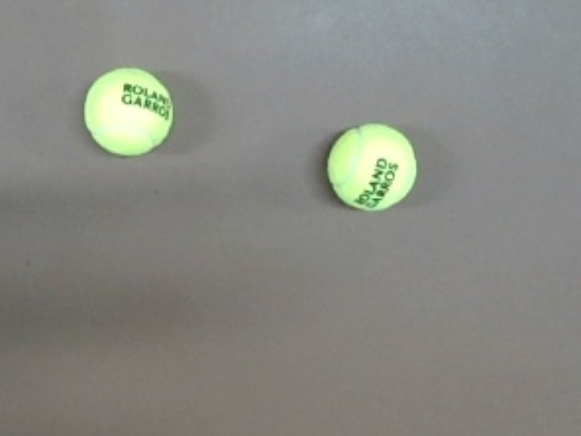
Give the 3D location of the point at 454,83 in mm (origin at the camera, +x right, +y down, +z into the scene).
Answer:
(133, -110, 631)

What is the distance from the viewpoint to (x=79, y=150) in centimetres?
62.9

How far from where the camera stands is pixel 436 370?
67.7cm

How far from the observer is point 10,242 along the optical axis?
640 millimetres

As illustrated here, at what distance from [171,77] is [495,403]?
401 mm

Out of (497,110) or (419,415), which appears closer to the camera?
(497,110)

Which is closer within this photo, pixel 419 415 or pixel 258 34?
pixel 258 34

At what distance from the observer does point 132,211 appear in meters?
0.640

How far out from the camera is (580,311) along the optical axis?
67.2 cm

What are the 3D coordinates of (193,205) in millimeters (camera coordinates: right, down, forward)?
(-83, -11, 641)

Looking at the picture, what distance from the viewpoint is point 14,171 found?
62.9 centimetres

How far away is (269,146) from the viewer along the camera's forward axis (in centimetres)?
63.5

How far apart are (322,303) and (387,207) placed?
0.362ft

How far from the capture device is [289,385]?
26.54 inches

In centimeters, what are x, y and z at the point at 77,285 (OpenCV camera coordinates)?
(-18.5, 5.9, 65.0)

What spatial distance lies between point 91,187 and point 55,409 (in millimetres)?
205

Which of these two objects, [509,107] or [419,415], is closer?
[509,107]

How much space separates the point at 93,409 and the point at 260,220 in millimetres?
228

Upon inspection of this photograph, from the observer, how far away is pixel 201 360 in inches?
26.24

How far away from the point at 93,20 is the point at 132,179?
0.134 metres

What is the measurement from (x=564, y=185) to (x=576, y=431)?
0.224m
